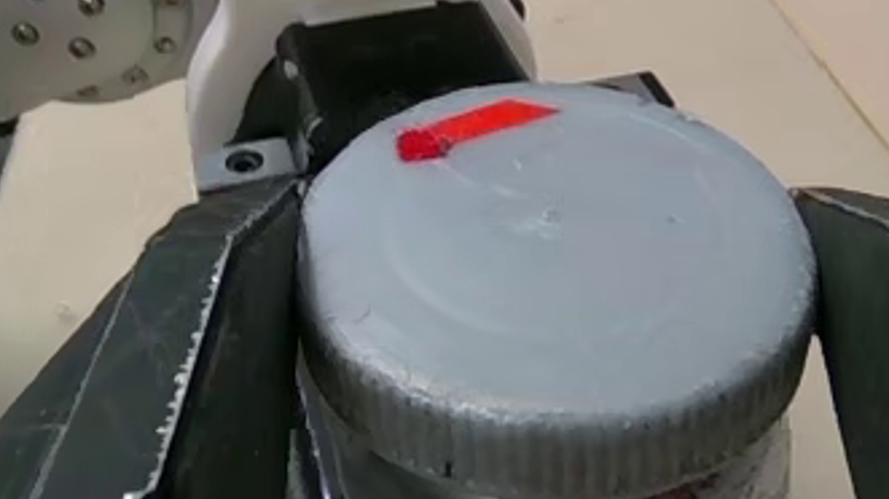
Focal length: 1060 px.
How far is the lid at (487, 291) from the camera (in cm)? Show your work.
Actual size ~ 4.3 cm
Edges: (301, 283), (811, 305)
Apparent size = sqrt((811 - 301)**2 + (305 - 283)**2) = 510 px
Depth = focal length * actual size / apparent size = 1060 * 4.3 / 510 = 8.9 cm
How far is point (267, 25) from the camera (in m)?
0.17
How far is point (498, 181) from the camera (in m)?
0.10
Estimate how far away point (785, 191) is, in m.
0.10
